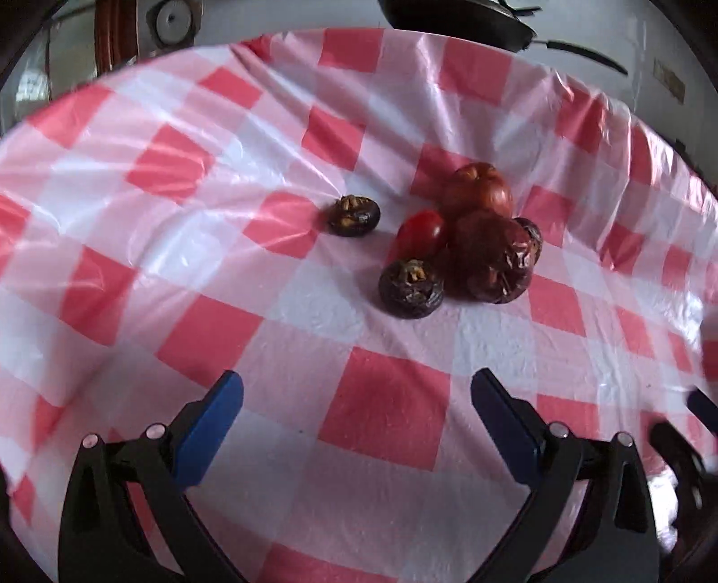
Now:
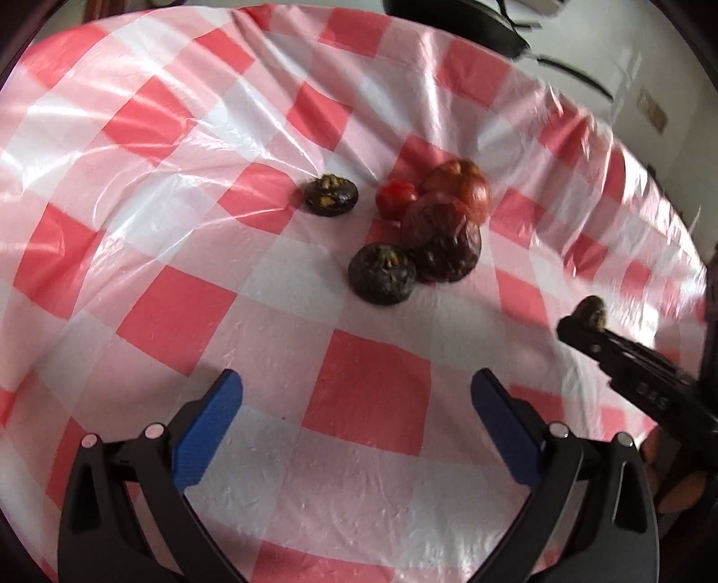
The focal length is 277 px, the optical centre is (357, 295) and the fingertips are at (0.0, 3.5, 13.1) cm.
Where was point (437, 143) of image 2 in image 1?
[452, 149]
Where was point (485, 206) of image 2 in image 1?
[507, 208]
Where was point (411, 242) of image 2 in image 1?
[436, 255]
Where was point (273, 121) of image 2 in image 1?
[288, 149]
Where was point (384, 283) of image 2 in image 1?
[405, 296]
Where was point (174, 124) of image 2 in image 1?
[193, 165]
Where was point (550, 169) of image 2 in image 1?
[572, 159]
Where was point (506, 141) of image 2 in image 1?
[522, 136]
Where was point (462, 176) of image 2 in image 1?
[480, 179]
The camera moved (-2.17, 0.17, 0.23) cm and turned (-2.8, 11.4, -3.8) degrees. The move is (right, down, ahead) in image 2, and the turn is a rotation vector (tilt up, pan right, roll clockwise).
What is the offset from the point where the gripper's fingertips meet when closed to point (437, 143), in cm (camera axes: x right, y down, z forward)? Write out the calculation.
In image 1: (452, 149)
Lens distortion: too large to triangulate
Depth ≈ 22.3 cm
Right of the camera ≈ 7.5 cm
Down from the camera ≈ -14.2 cm
From the fingertips = (right, down, depth) - fingertips = (7.5, -14.2, 22.3) - (0.0, 3.5, 13.1) = (7.5, -17.7, 9.2) cm
If I closed now, would that point be between the fingertips? no
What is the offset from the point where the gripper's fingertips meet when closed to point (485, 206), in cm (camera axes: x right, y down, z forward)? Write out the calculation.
In image 1: (507, 208)
Lens distortion: too large to triangulate
Depth ≈ 20.0 cm
Right of the camera ≈ 10.5 cm
Down from the camera ≈ -7.3 cm
From the fingertips = (right, down, depth) - fingertips = (10.5, -7.3, 20.0) - (0.0, 3.5, 13.1) = (10.5, -10.8, 6.9) cm
If I closed now, would that point be between the fingertips? no
